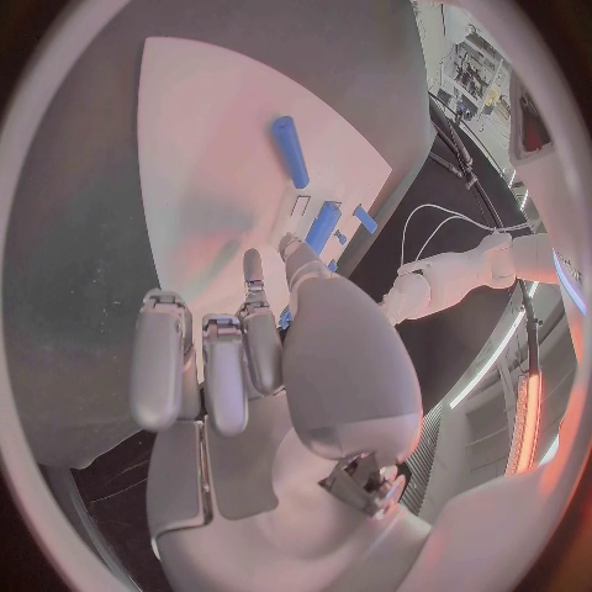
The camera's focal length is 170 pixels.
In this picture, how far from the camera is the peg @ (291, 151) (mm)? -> 97mm
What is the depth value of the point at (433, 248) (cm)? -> 53.1cm
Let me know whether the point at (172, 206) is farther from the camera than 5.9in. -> No
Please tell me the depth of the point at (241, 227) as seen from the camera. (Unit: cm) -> 13.5cm
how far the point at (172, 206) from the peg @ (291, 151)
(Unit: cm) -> 8.2cm
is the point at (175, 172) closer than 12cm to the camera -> Yes
